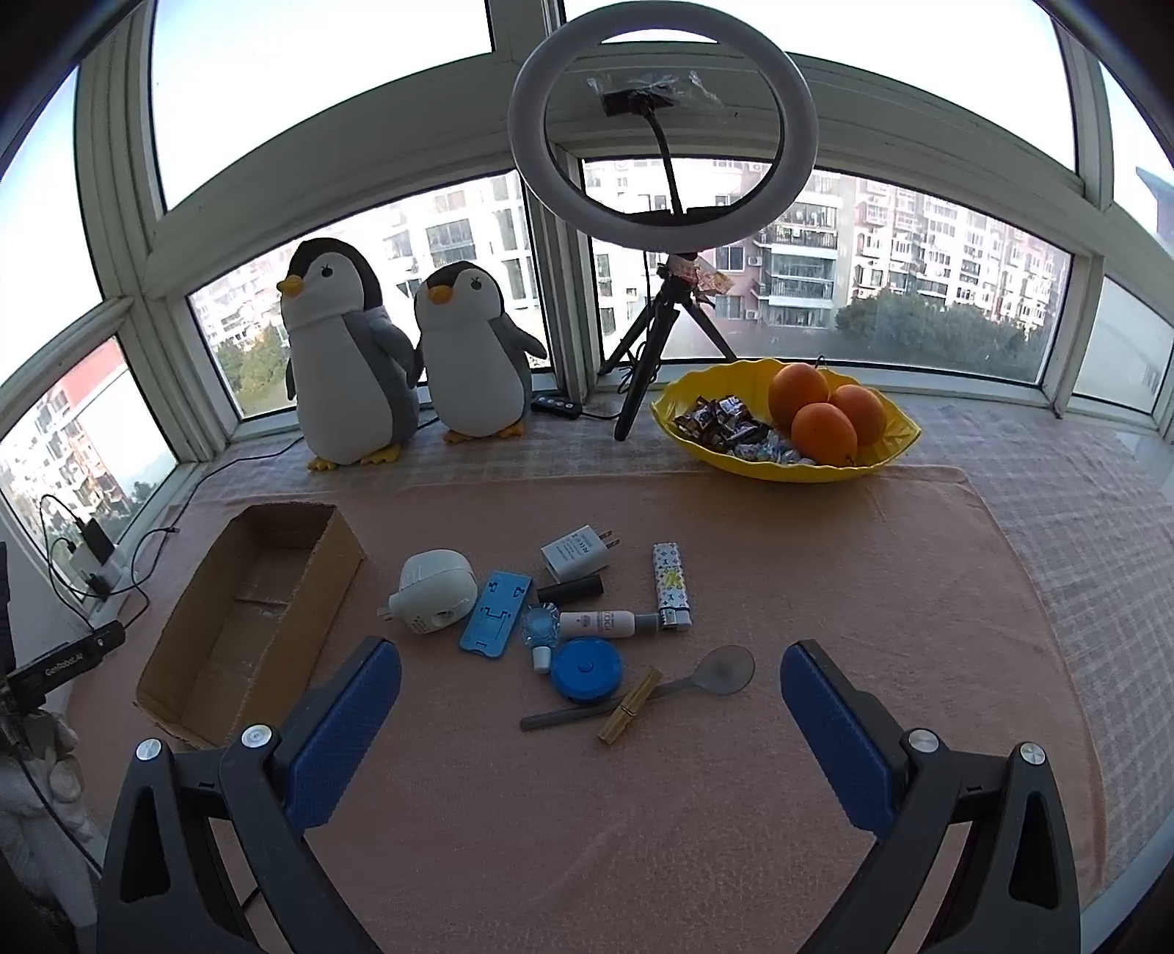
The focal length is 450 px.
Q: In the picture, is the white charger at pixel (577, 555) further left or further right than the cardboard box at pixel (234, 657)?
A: Right.
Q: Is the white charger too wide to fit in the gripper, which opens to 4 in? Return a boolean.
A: False
